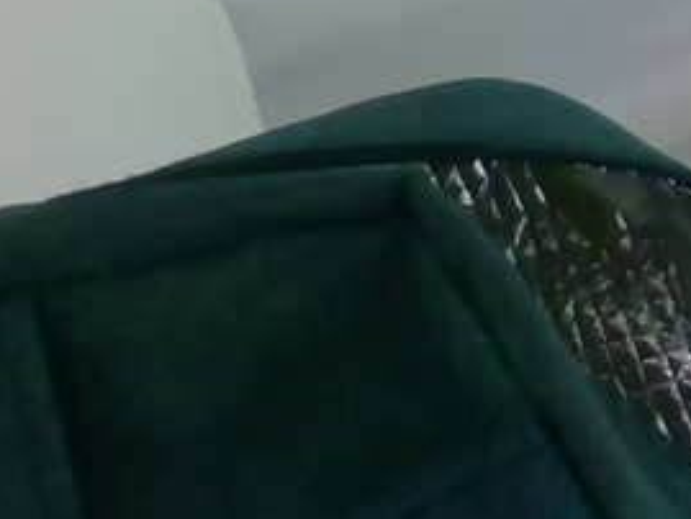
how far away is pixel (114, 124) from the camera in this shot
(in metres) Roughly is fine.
Looks like 0.64 meters.
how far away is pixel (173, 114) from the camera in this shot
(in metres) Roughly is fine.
Looks like 0.73 meters.
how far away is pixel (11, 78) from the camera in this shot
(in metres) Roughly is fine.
Looks like 0.54 meters.
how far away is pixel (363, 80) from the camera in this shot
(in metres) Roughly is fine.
Looks like 1.09 meters.
